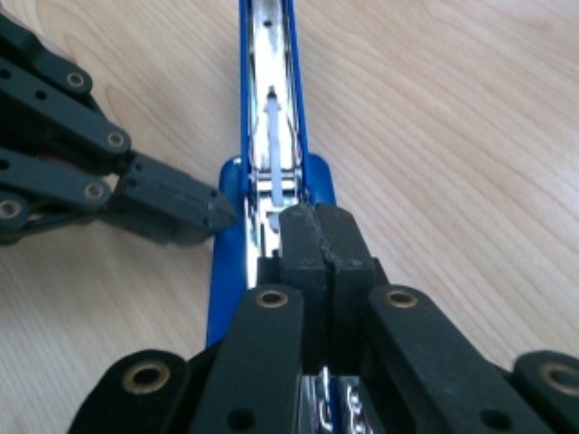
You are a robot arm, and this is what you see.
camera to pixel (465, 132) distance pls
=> 19.7 centimeters
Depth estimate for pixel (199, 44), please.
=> 21.9 centimeters
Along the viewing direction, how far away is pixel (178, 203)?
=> 12.7 centimeters
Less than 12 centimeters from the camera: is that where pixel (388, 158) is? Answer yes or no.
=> no
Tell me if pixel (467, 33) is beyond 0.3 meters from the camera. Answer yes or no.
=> no
